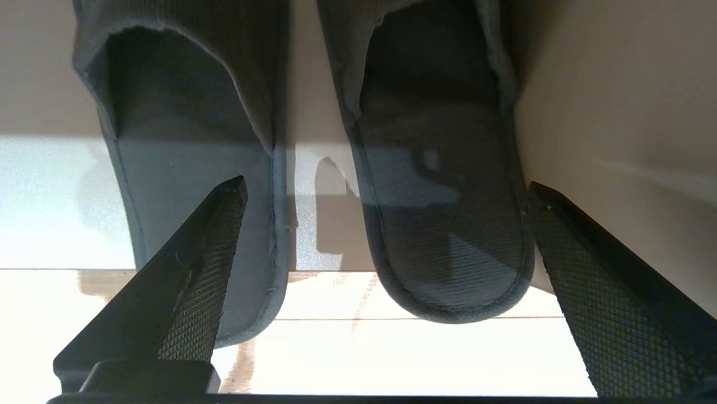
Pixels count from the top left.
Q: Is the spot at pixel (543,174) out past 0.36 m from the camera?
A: No.
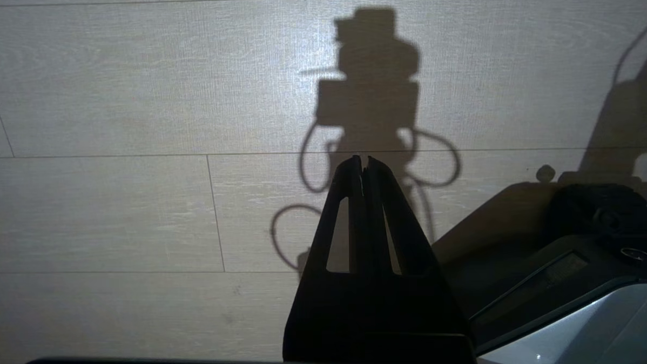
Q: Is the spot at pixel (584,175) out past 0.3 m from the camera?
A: Yes.
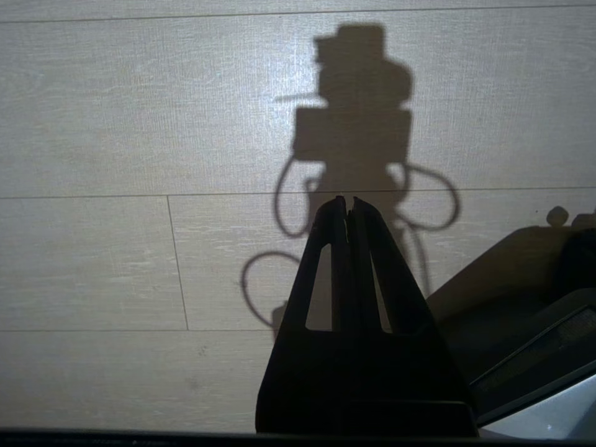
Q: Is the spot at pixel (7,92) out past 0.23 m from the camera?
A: Yes.
